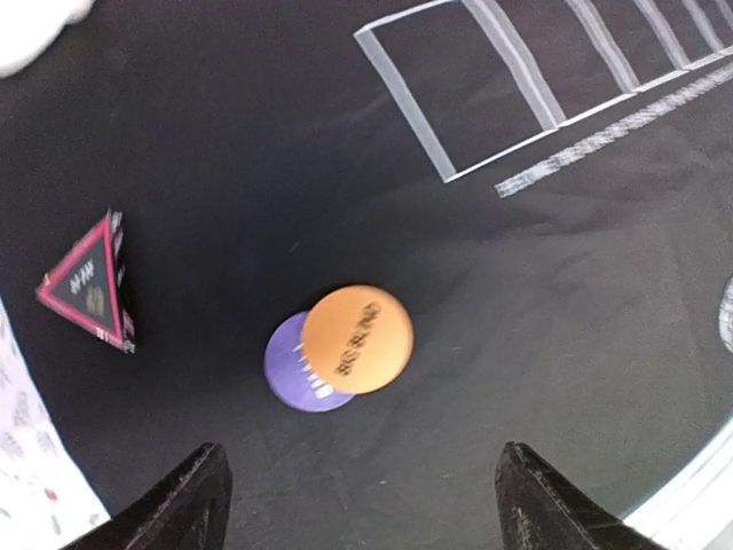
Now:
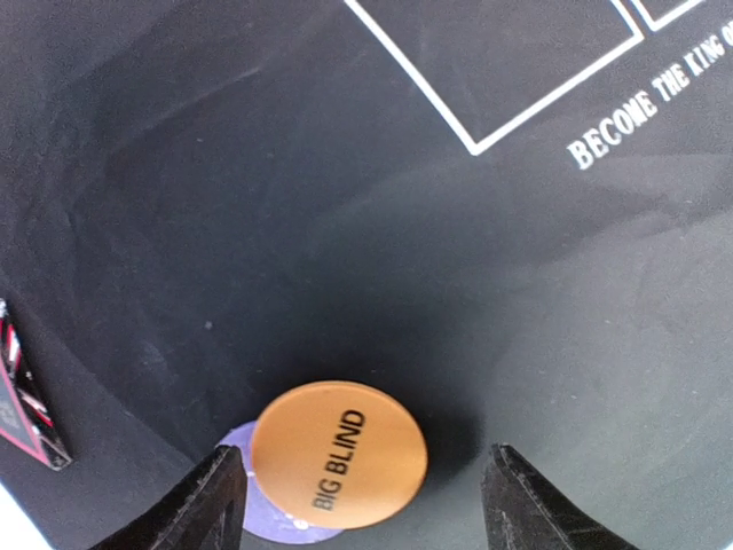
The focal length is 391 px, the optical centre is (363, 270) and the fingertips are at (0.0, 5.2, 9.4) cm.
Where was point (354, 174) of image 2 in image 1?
[388, 180]
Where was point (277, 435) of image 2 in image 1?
[323, 319]
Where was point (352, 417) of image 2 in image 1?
[372, 307]
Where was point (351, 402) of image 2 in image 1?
[372, 298]
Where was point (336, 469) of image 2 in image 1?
[357, 342]
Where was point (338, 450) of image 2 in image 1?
[360, 329]
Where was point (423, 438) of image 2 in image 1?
[412, 327]
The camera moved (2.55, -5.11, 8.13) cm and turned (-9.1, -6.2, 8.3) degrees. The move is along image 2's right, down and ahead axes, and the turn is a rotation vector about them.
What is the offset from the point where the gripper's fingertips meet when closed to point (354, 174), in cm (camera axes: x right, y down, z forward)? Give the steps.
Match in image 1: (388, 180)
Lens distortion: small
Corrected for the turn = (388, 180) rotated by (9.1, 6.2, -8.3) degrees = (414, 104)
Parallax in y = 104 − 174 = -70 px
Pixels from centre = 104 − 270 = -166 px
Depth = (focal length × move down − pixels from centre × move ahead) / parallax = (391 × (-5.11) − (-166) × 8.13) / (-70) = (-1998.01 − (-1349.58)) / (-70) = -648.43 / (-70) = 9.3 cm
Right of the camera = (x − centre x) × depth / focal length = (354 − 363) × 9.3 / 391 = -0.2 cm
Down from the camera = (y − centre y) × depth / focal length = (174 − 270) × 9.3 / 391 = -2.3 cm
From the fingertips = (right, down, depth) − fingertips = (-0.2, -2.3, 9.3) − (0.0, 5.2, 9.4) = (-0.2, -7.5, -0.1) cm
Between the fingers? no
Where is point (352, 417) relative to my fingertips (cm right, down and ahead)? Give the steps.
Match in image 1: (372, 307)
Lens distortion: small
Corrected for the turn = (372, 307) rotated by (9.1, 6.2, -8.3) degrees = (415, 240)
Parallax in y = 240 − 417 = -177 px
Pixels from centre = 240 − 270 = -30 px
Depth = (focal length × move down − pixels from centre × move ahead) / parallax = (391 × (-5.11) − (-30) × 8.13) / (-177) = (-1998.01 − (-243.9)) / (-177) = -1754.11 / (-177) = 9.9 cm
Right of the camera ≈ -0.3 cm
Down from the camera ≈ 3.9 cm
From the fingertips = (right, down, depth) − fingertips = (-0.3, 3.9, 9.9) − (0.0, 5.2, 9.4) = (-0.3, -1.3, 0.5) cm
Between the fingers? maybe
